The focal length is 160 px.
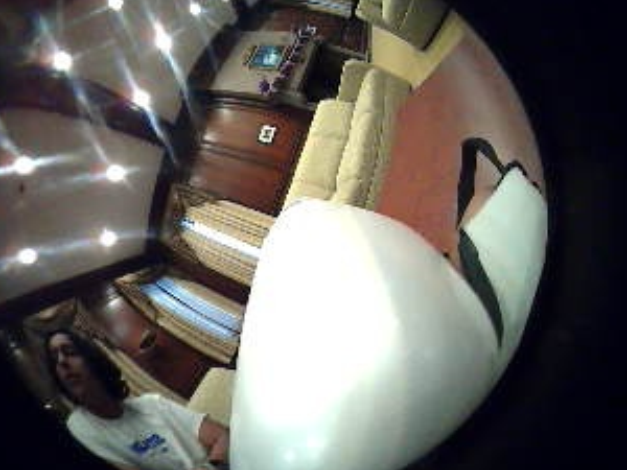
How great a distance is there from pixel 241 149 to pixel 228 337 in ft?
12.794

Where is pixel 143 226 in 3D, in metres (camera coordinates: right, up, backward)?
(-4.293, 0.104, -2.652)

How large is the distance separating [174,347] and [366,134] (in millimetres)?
3927

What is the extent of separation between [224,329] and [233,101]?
5071 mm

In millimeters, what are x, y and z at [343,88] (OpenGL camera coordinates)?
(401, 1419, -1248)

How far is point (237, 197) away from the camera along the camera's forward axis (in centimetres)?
310.4

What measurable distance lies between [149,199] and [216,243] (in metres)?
2.264

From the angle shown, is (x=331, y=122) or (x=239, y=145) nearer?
(x=331, y=122)

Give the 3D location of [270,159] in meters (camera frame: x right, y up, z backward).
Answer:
(-0.817, 1.539, -2.994)

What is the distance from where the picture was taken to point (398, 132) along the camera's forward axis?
0.543 metres

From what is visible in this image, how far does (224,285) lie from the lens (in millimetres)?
3394

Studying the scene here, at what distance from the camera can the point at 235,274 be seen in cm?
332.3

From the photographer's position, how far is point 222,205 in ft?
9.944

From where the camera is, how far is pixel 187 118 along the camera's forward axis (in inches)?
101.54

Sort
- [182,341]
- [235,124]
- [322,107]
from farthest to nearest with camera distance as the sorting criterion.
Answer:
[235,124] > [182,341] > [322,107]

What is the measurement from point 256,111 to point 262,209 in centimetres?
223.7

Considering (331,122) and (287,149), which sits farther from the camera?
(287,149)

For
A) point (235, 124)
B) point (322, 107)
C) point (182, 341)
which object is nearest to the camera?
point (322, 107)

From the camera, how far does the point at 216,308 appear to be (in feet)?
9.874

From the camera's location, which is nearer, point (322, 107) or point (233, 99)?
point (322, 107)

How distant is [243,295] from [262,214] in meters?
1.998

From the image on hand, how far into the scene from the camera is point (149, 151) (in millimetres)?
2146

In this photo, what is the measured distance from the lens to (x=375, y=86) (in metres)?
0.981
